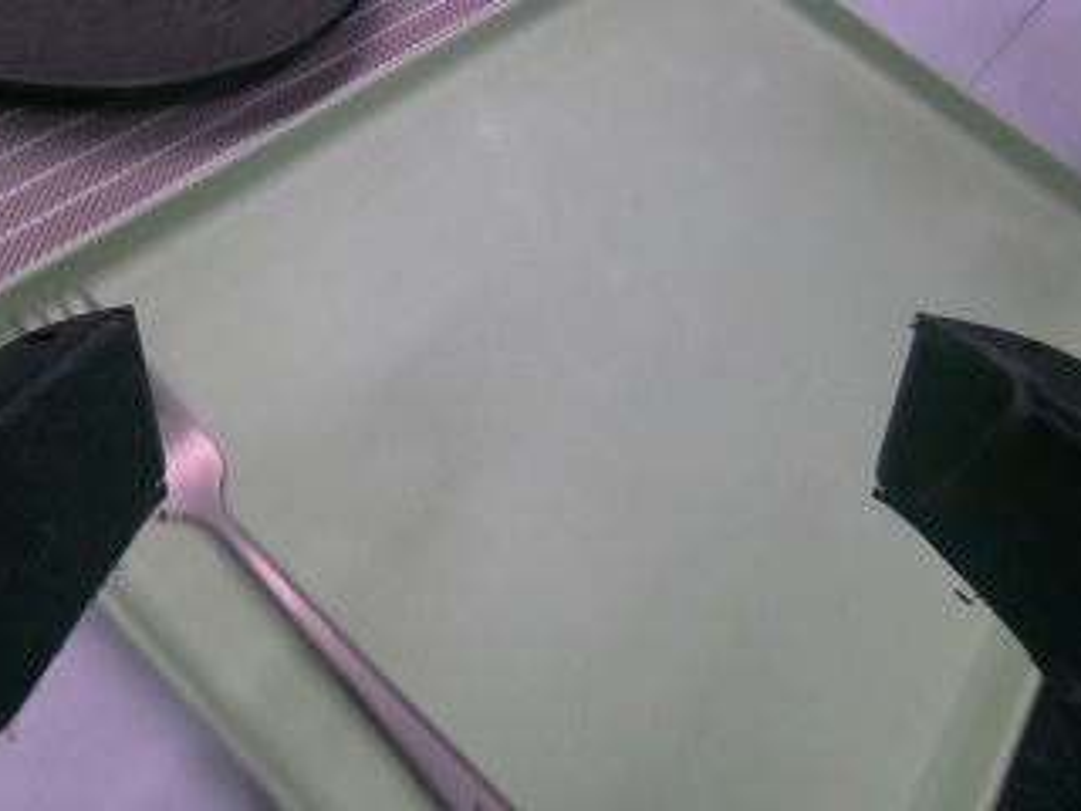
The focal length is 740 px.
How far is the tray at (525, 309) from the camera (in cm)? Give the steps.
Actual size ≈ 26.7 cm
Opposite edges: (311, 118), (1028, 665)
Size in the image = √((1028 − 311)² + (665 − 118)²) = 902 px
Distance from the camera = focal length × actual size ÷ size in the image = 740 × 26.7 ÷ 902 = 21.9 cm
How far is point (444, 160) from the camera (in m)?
0.25
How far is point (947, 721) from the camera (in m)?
0.20
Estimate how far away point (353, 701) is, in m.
0.17
